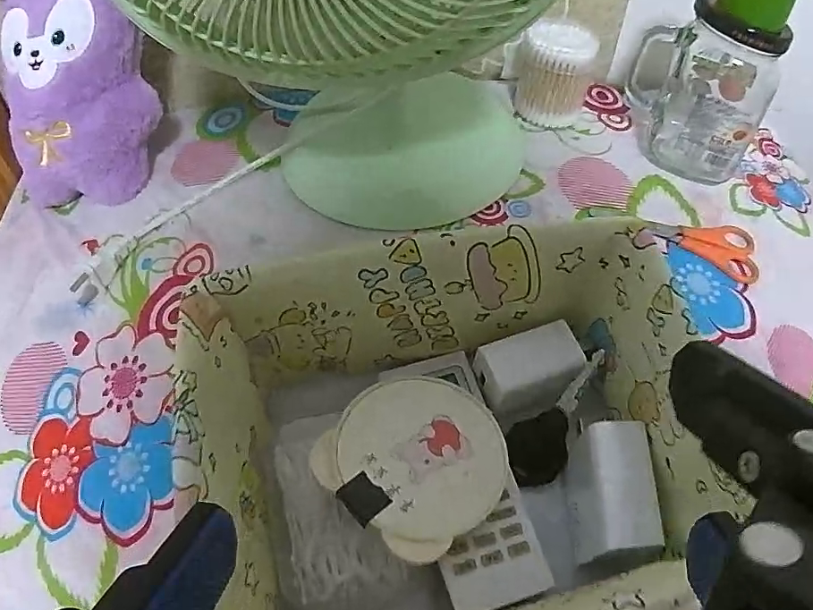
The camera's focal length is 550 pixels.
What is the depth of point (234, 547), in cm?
10.3
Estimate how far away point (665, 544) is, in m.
0.221
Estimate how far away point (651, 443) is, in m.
0.230
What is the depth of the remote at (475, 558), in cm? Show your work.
True size ≈ 4.4 cm
Opposite edges: (440, 573), (536, 535)
Size in the image = √((536 − 440)² + (573 − 535)²) = 103 px
Distance = focal length × true size ÷ size in the image = 550 × 4.4 ÷ 103 = 23.5 cm
